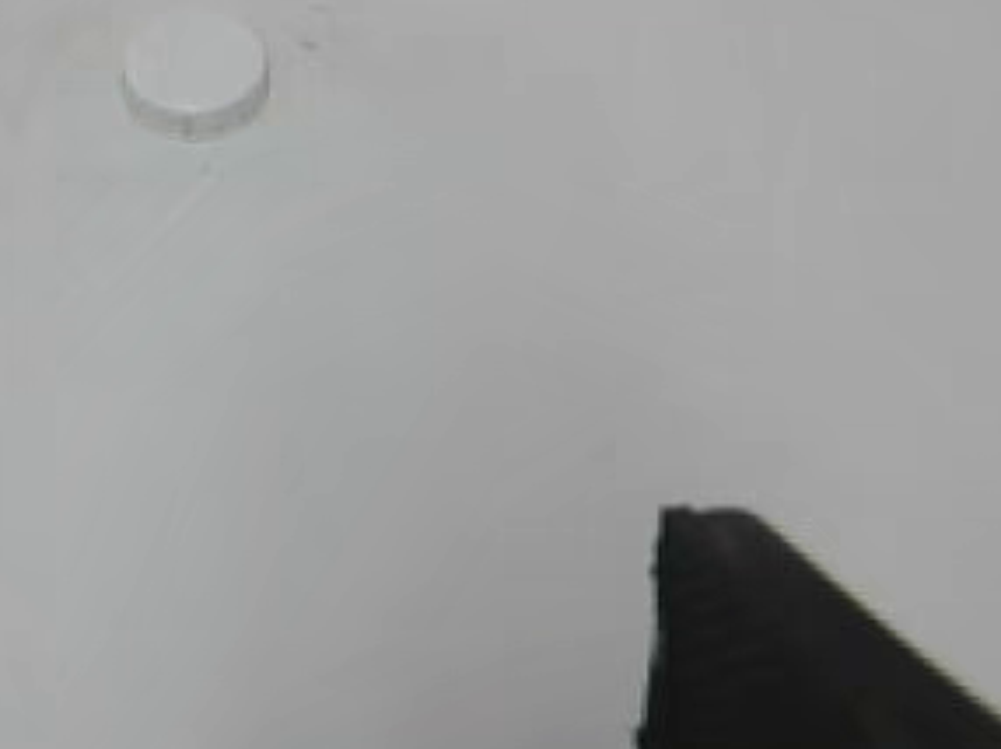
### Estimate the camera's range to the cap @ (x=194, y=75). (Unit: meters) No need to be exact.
around 0.47 m

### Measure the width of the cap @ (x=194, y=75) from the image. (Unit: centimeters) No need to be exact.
around 4 cm

